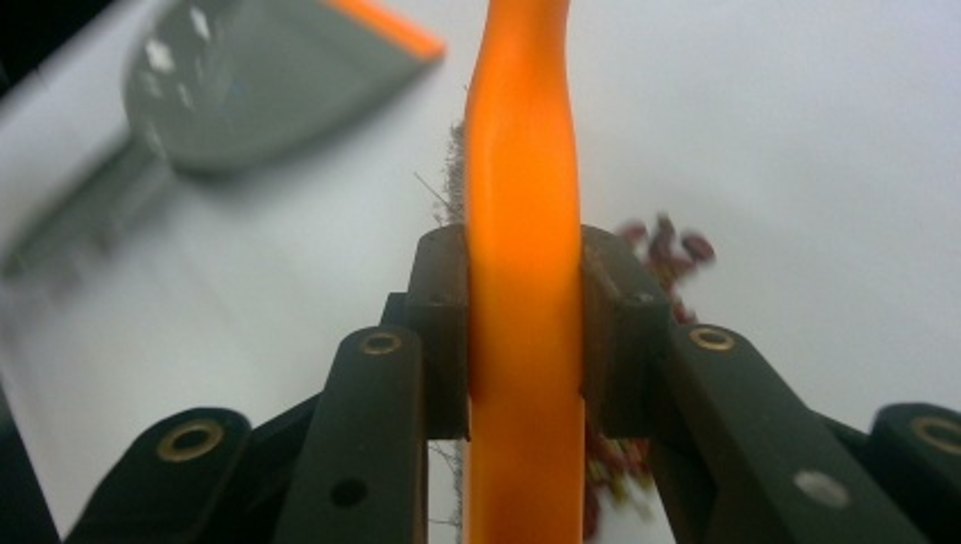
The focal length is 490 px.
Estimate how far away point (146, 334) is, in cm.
26.8
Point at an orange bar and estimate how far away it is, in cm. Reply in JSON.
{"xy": [524, 449], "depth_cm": 8.2}
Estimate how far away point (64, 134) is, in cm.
34.3
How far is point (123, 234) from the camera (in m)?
0.297
